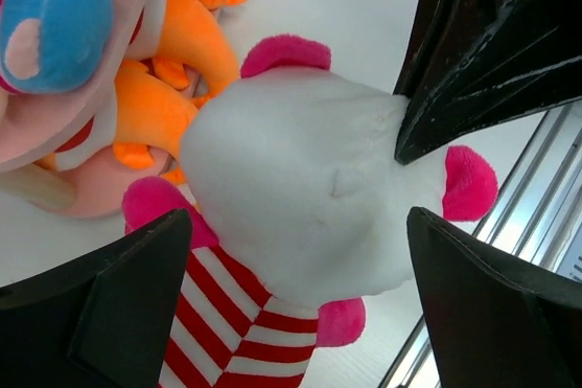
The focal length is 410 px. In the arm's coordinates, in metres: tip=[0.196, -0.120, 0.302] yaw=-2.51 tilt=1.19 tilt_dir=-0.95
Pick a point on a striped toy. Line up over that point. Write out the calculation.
Striped toy: at (32, 20)
Going straight down, the gripper lands at: (297, 219)
Offset right in the image ~ -0.132 m
Offset up in the image ~ 0.103 m
Image right, in the arm's axes = (cos(yaw), sin(yaw)) = (cos(-2.51), sin(-2.51)) = (-0.807, -0.590)
Image up, in the arm's axes = (-sin(yaw), cos(yaw)) = (0.590, -0.807)
Move = offset right * image right + offset up * image up = -0.132 * (-0.807, -0.590) + 0.103 * (0.590, -0.807) = (0.167, -0.005) m
New position = tip + move = (0.196, -0.120) + (0.167, -0.005) = (0.363, -0.125) m
Length of the move = sqrt(0.167**2 + (-0.005)**2) = 0.167 m
Lined up already (within 0.02 m)? 0.167 >= 0.02, so no
